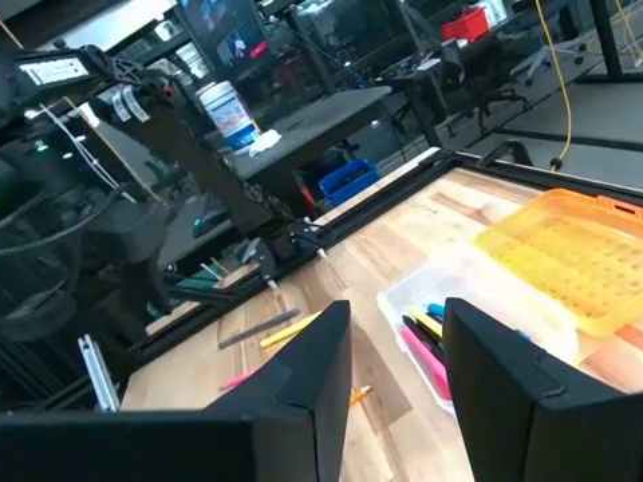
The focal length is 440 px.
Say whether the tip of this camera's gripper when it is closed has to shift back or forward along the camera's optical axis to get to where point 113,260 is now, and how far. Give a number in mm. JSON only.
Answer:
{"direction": "forward", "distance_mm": 280}

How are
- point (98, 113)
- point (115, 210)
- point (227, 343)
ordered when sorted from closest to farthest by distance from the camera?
point (115, 210), point (98, 113), point (227, 343)

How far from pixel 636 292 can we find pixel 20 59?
588 mm

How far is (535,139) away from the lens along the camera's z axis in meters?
2.801

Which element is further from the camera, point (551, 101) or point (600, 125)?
point (551, 101)

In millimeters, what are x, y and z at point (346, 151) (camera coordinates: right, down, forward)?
(215, -740, 3593)

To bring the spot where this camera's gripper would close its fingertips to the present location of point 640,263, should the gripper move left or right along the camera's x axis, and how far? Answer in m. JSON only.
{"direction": "right", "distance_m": 0.281}

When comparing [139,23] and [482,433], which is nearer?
[482,433]

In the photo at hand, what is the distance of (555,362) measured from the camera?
68 millimetres

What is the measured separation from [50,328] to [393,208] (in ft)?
1.918

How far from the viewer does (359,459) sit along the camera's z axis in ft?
1.258

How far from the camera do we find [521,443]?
6.1cm

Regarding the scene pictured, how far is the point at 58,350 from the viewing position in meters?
0.805

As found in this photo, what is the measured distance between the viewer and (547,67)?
3599 mm

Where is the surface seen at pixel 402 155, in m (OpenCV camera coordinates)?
(0.692, -0.718, 3.615)

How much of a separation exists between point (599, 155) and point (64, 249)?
2.568 metres

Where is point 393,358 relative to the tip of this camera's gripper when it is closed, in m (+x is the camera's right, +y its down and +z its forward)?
(0.061, 0.110, 0.363)

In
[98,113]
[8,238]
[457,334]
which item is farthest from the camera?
[98,113]

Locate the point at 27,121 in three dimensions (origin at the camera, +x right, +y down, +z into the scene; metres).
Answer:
(-0.248, -0.102, 0.383)

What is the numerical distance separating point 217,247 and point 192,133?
51.2 cm

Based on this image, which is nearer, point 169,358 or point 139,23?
point 169,358

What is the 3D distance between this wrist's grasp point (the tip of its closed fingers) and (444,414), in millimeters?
312

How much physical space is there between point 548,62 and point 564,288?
3.959 meters

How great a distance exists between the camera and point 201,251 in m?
1.104

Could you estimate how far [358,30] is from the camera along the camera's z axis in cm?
364.7

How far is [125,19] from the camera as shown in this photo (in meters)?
3.052

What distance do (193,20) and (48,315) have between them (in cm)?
135.4
